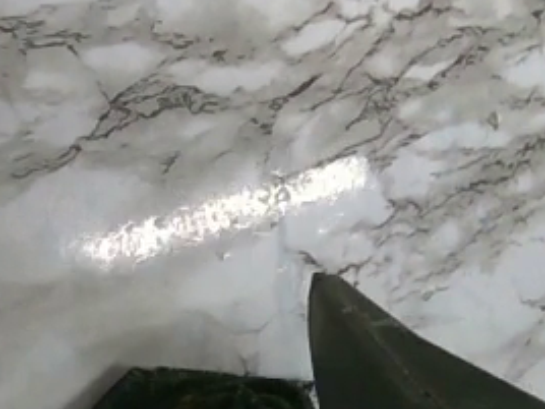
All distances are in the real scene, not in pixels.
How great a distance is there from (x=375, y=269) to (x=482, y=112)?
72mm

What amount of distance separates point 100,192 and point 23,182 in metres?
0.02

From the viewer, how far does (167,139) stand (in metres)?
0.24

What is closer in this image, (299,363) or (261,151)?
(261,151)

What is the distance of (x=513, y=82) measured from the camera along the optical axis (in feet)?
1.02

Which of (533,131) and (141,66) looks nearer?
(141,66)

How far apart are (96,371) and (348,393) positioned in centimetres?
14.4

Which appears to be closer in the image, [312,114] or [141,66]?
[141,66]

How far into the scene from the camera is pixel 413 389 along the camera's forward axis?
0.303 ft

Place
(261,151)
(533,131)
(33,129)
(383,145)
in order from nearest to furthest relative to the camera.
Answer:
(33,129)
(261,151)
(383,145)
(533,131)

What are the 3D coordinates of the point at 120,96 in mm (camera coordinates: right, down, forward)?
(-45, -32, 231)

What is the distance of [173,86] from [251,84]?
1.05 inches

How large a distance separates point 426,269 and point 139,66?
13.8 centimetres

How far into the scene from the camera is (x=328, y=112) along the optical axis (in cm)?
27.0

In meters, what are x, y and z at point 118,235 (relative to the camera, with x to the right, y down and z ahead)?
(-0.047, 0.009, 0.239)

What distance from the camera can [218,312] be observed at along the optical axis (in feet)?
0.86

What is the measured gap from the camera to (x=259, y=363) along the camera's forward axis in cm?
27.6

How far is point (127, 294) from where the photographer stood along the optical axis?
24.5 cm

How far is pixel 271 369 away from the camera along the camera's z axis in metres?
0.28

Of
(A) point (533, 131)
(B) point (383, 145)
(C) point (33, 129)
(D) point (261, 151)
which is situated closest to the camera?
(C) point (33, 129)

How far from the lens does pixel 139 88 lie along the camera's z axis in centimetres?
23.3

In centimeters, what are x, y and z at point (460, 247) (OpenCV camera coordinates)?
(7.0, 1.6, 31.3)

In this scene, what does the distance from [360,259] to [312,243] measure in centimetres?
2.3
